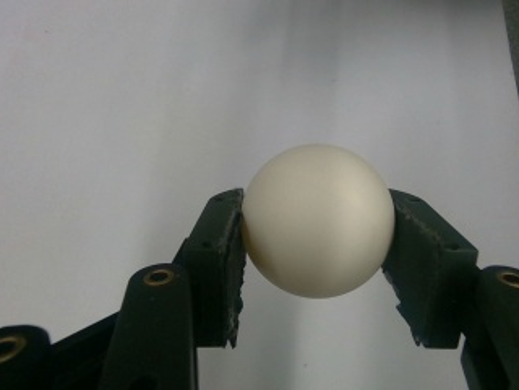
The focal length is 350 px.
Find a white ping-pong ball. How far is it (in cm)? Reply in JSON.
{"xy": [317, 207], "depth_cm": 8.0}
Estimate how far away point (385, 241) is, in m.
0.086
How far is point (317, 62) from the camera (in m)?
0.259
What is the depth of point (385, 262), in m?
0.097
